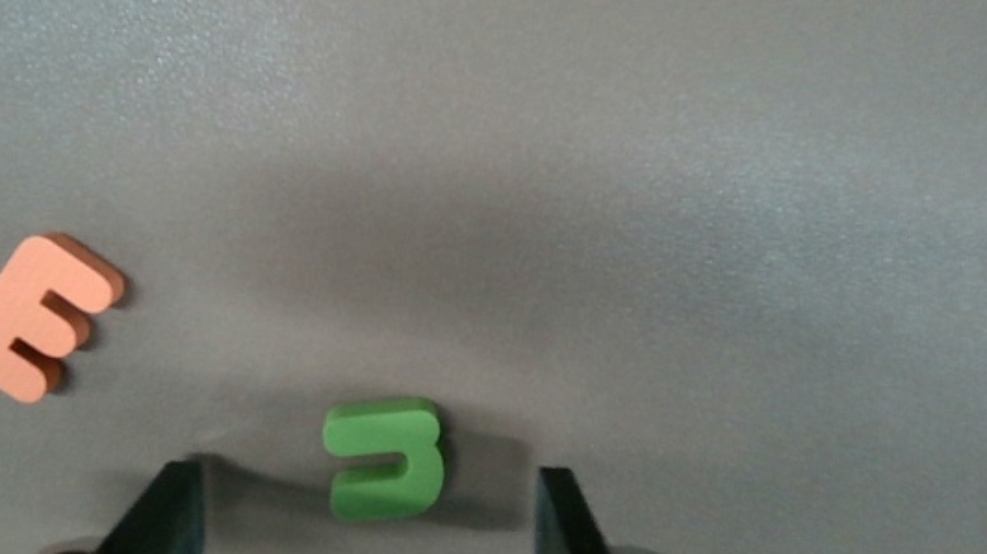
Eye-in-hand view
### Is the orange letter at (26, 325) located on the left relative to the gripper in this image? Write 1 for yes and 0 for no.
1

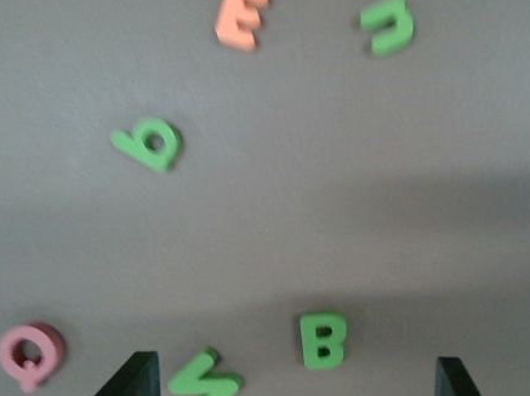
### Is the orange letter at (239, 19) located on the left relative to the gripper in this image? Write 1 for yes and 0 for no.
1

